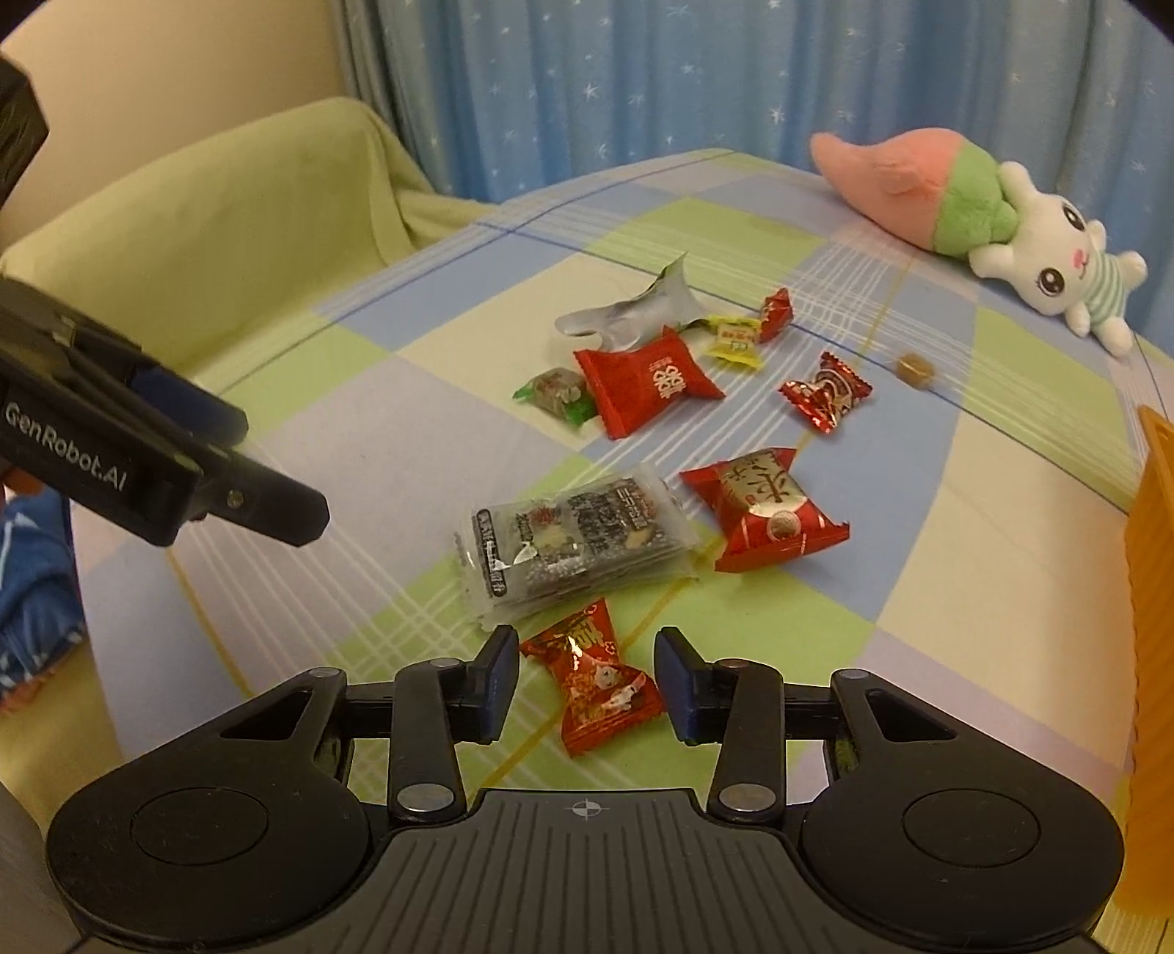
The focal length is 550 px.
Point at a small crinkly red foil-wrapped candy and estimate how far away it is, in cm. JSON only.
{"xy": [768, 521], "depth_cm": 18.6}
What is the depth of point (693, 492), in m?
0.23
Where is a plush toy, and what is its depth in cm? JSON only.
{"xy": [927, 187], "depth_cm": 35.0}
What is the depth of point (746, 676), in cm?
9.1
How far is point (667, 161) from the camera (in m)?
0.58
